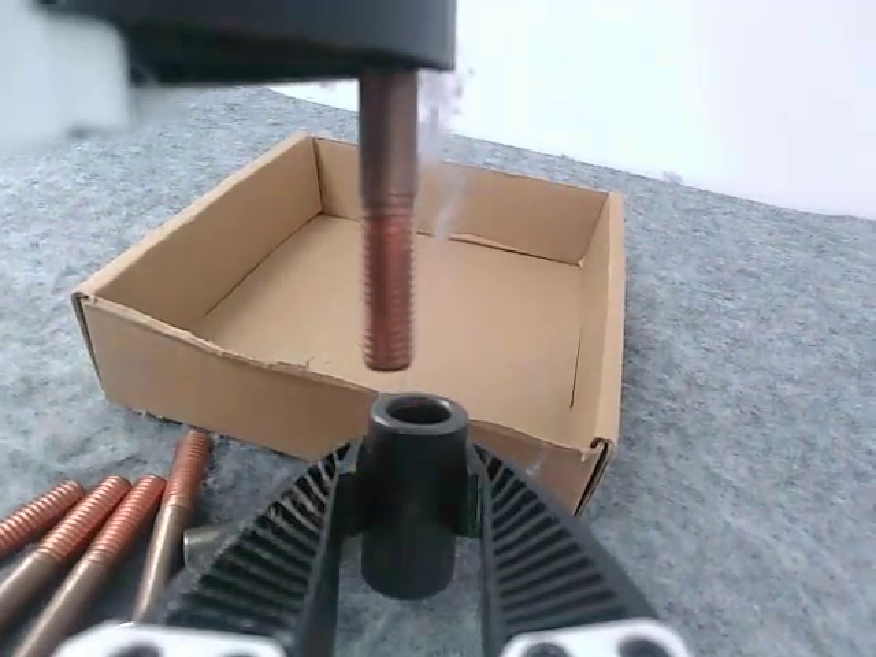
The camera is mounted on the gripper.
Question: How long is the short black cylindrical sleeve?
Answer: around 39 mm

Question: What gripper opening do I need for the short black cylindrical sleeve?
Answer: around 18 mm

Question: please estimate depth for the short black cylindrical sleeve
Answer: around 112 mm

